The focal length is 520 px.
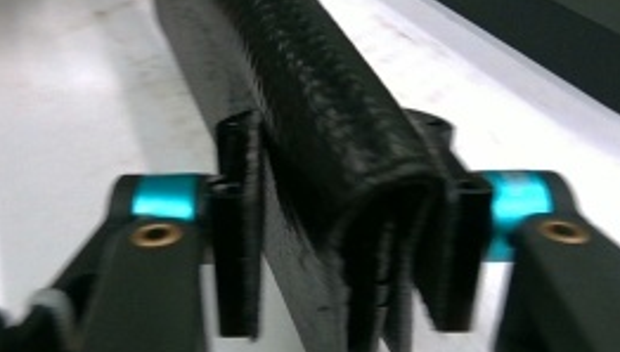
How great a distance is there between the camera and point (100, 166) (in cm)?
20.5

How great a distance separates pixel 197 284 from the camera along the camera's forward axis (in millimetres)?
65

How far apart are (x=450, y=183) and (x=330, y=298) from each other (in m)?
0.029

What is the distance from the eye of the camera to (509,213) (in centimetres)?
8.6

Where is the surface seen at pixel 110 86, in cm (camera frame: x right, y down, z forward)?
(-9.5, -4.3, 24.1)

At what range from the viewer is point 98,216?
0.613ft

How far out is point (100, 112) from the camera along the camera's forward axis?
228mm

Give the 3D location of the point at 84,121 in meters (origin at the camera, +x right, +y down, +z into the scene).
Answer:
(-0.101, -0.024, 0.225)

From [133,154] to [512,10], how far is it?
0.177 m

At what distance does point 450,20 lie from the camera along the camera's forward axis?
26.1 centimetres

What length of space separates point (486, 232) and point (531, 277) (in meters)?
0.015

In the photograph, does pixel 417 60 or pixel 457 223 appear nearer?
pixel 457 223

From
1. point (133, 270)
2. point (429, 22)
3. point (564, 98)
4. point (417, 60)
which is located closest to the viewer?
point (133, 270)

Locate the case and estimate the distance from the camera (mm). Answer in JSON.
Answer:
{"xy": [285, 50], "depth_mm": 103}

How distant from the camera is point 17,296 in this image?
165 millimetres

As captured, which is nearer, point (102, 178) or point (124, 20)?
point (102, 178)

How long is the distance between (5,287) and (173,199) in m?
0.119

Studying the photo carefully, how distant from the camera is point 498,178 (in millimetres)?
91
